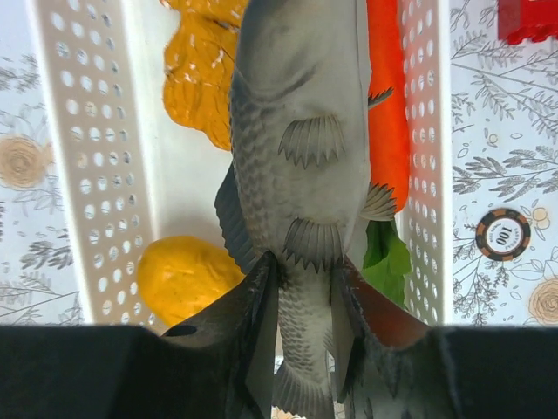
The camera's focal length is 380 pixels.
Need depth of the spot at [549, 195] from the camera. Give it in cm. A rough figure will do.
I'd say 26 centimeters.
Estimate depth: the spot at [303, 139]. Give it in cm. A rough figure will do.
It's 12 centimeters away.
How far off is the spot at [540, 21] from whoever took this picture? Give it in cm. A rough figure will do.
22 centimeters from the camera.
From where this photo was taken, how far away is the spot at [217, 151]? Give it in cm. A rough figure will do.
The depth is 28 centimeters.
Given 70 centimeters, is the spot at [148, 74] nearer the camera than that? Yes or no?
Yes.
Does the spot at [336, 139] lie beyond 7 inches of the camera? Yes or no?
No.
